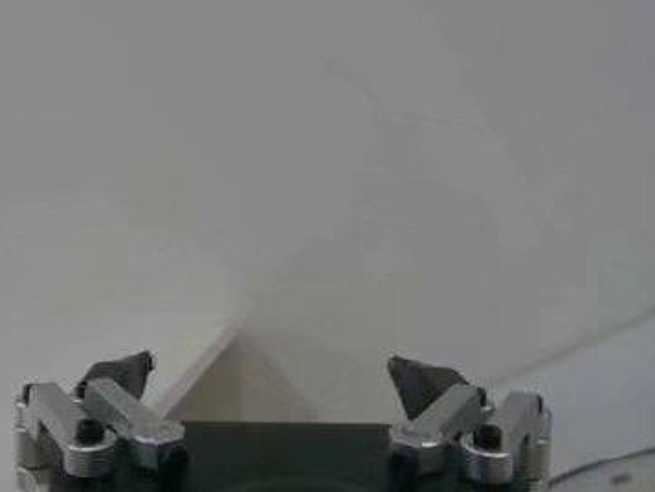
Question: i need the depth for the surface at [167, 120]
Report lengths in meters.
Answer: Approx. 0.671 m.

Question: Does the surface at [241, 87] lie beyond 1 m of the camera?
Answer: No.

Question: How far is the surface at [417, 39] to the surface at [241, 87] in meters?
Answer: Approx. 0.192 m.

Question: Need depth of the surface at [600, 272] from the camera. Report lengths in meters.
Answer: Approx. 0.667 m.

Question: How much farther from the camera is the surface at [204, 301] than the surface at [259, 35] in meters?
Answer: Approx. 0.096 m.

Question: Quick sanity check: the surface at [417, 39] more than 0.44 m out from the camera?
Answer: Yes.

